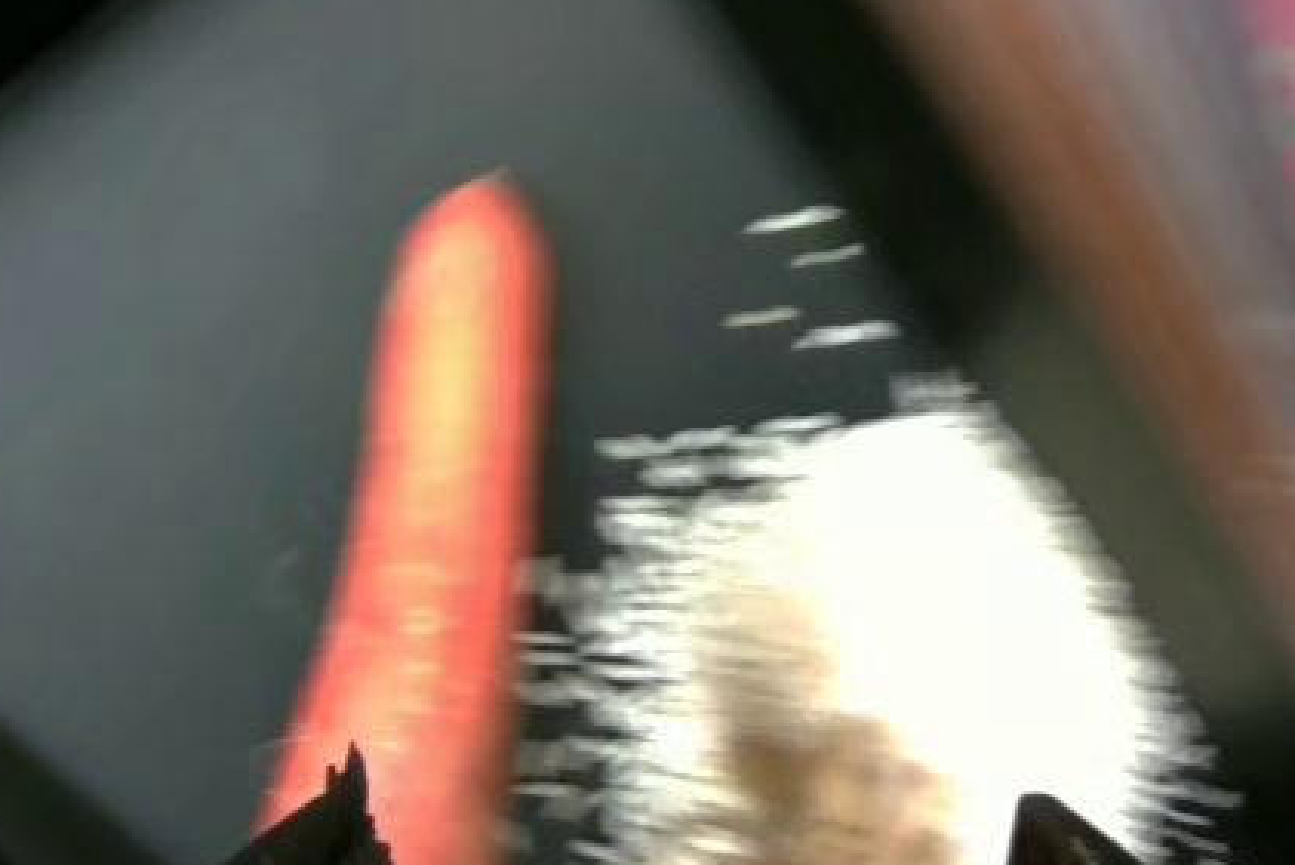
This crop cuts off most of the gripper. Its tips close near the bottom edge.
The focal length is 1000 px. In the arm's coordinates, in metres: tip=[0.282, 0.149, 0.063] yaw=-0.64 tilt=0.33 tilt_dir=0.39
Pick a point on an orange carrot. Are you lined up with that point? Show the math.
Orange carrot: at (407, 691)
Where the gripper would land: (613, 623)
Gap right in the image ≈ -0.033 m
Gap up in the image ≈ -0.007 m
Image right, in the arm's axes = (cos(yaw), sin(yaw)) = (cos(-0.64), sin(-0.64)) = (0.802, -0.597)
Image up, in the arm's axes = (-sin(yaw), cos(yaw)) = (0.597, 0.802)
Move = gap right × image right + gap up × image up = -0.033 × (0.802, -0.597) + (-0.007) × (0.597, 0.802) = (-0.031, 0.014) m
Goal = tip + move = (0.282, 0.149) + (-0.031, 0.014) = (0.251, 0.163) m
Distance to move = √((-0.031)² + 0.014²) = 0.034 m
Lined up (within 0.02 m)? 0.034 ≥ 0.02, so no
